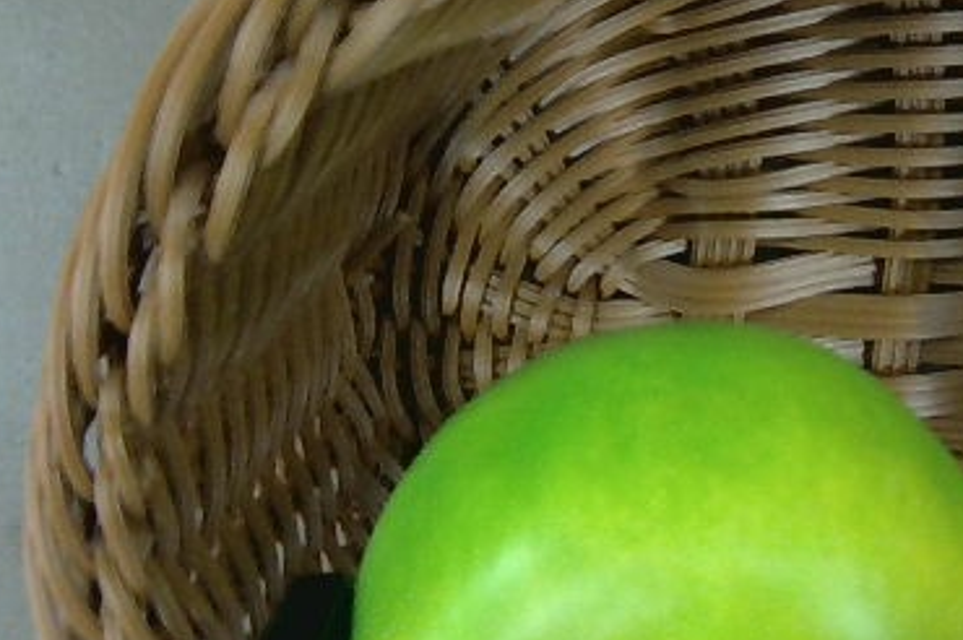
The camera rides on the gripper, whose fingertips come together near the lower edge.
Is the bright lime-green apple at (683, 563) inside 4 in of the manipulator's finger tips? Yep.
